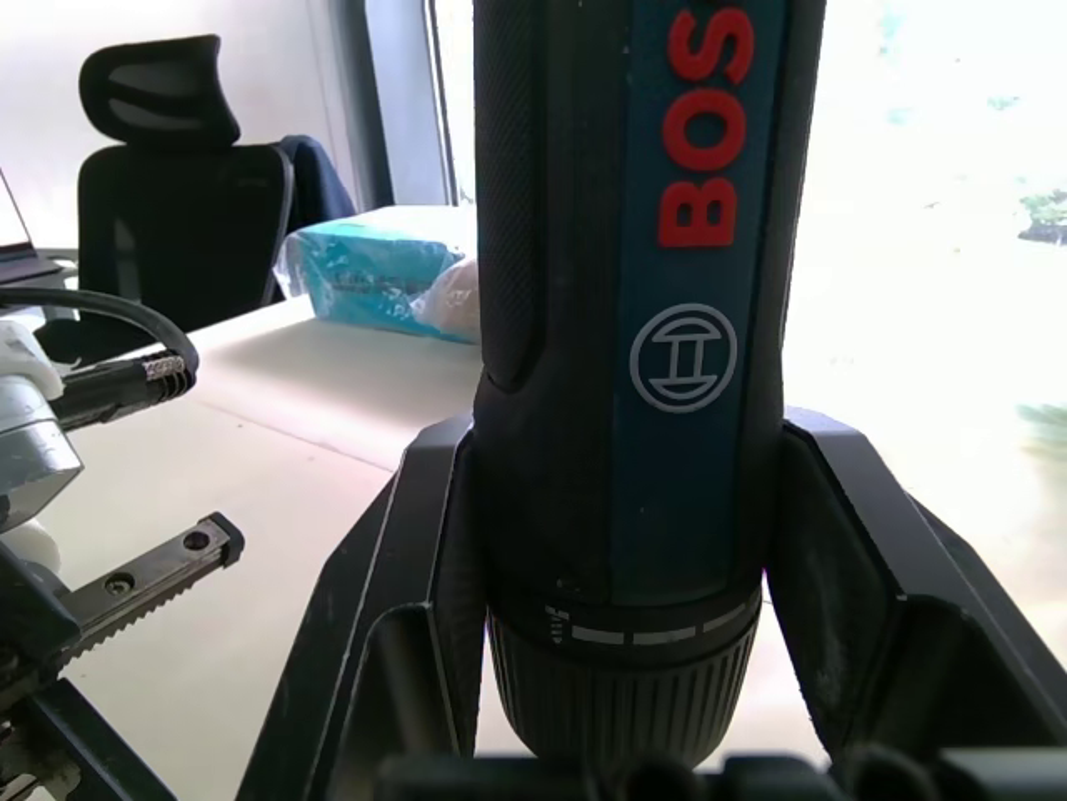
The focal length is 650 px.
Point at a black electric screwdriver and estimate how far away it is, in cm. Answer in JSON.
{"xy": [642, 124], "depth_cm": 5.9}
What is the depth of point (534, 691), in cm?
8.4
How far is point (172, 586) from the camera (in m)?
0.17
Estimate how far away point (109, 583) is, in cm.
16.6
